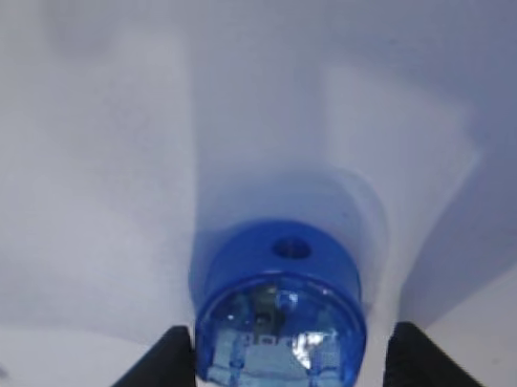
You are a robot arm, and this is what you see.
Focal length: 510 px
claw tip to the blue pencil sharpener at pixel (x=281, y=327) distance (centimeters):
1.9
